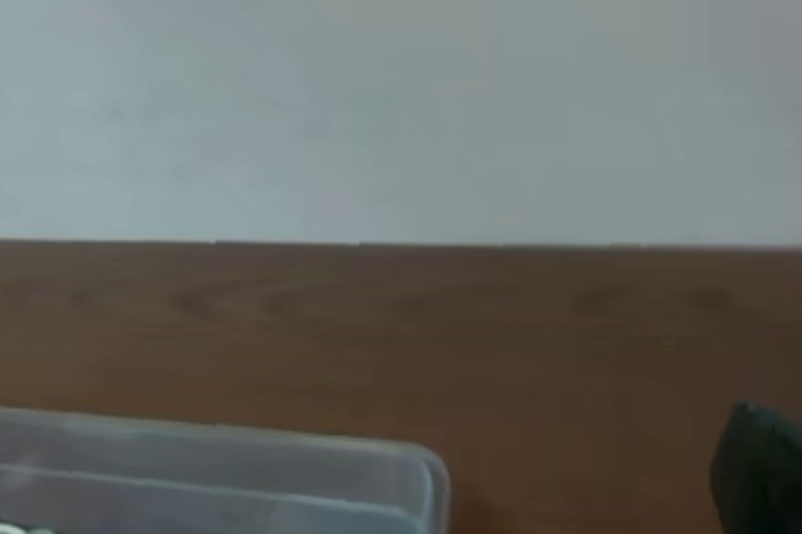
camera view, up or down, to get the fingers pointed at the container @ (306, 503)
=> down
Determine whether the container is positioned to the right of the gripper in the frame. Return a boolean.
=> false
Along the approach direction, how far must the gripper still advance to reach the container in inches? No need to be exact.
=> 6 inches
